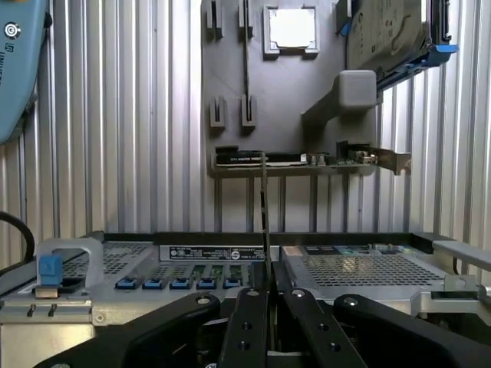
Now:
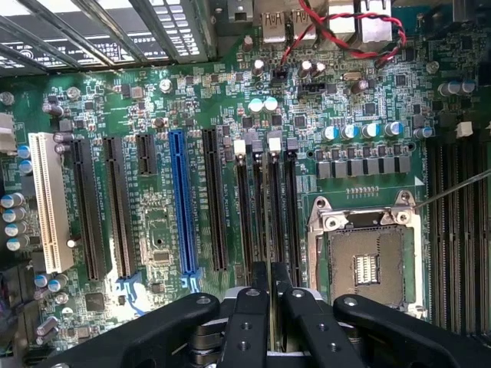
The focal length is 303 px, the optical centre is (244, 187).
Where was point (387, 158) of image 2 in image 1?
hidden
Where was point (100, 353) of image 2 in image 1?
on the gripper
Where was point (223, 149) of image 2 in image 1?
hidden
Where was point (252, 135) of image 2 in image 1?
hidden
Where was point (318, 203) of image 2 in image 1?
hidden
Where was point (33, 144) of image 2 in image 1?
hidden
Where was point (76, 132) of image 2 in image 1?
hidden
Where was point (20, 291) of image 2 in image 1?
out of view
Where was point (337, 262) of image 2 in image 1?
out of view
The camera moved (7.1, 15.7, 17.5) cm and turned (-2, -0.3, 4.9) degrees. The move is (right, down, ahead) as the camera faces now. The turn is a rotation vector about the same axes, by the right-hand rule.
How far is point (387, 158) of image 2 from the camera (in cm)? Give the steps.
In image 1: hidden, so can't triangulate
Estimated depth ≈ 19.2 cm
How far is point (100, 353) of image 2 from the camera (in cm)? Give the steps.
In image 1: it moves with the camera, so can't triangulate
Estimated depth ≈ 7.4 cm
